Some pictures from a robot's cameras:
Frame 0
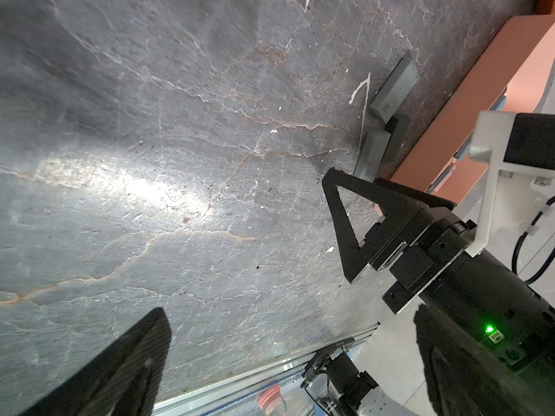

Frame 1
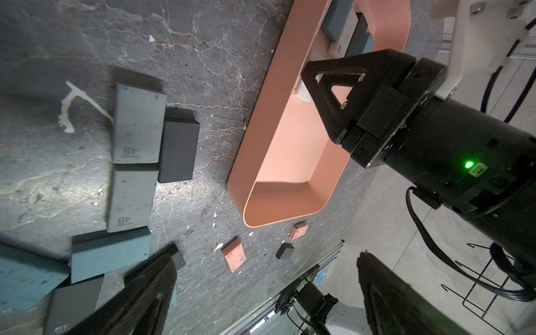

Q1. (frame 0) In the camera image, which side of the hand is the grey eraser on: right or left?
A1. right

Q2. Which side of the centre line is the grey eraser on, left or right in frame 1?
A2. left

